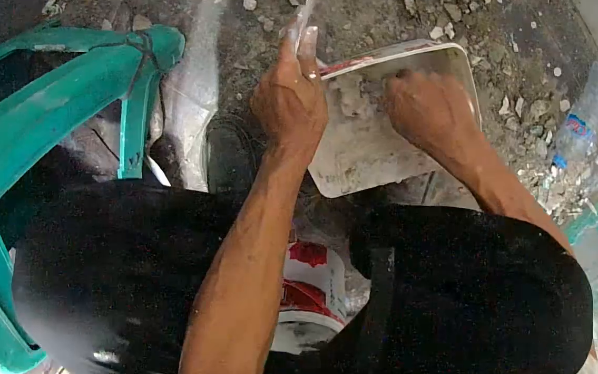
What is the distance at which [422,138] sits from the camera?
0.33 meters

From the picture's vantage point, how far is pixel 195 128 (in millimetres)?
551

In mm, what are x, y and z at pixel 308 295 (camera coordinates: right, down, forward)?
(16, 194, 563)

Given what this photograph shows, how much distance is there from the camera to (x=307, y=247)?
67.2 cm

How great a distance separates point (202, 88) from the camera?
0.51m

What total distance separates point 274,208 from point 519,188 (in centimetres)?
25.7

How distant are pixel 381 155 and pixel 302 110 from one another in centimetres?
18.7

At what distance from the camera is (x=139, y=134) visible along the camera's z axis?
0.45m

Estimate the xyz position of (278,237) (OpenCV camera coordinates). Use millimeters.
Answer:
(-20, 50, 322)

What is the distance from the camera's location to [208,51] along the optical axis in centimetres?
47.9

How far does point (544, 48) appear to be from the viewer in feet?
1.32

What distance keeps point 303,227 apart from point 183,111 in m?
0.34

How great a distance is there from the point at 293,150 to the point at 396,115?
123 millimetres

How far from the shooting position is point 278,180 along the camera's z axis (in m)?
0.33

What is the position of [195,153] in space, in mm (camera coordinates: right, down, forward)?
(-191, -66, 580)

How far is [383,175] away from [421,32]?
0.23m

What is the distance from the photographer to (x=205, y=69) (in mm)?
495
